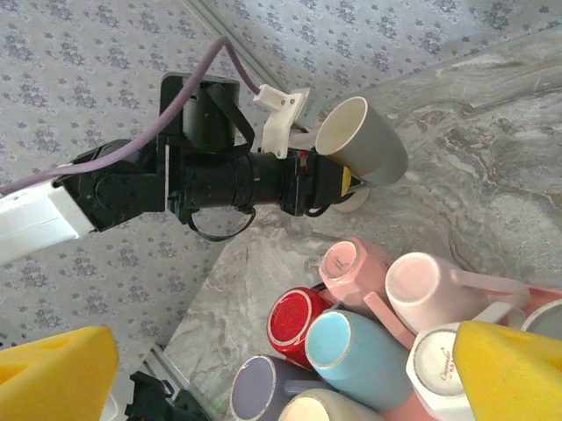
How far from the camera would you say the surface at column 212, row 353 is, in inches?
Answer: approximately 24.5 in
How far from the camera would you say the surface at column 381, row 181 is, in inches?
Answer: approximately 16.5 in
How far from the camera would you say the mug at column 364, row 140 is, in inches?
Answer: approximately 14.6 in
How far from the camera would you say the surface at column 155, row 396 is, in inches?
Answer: approximately 18.7 in
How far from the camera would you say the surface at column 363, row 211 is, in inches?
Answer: approximately 22.0 in
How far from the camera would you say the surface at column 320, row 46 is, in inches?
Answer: approximately 30.5 in
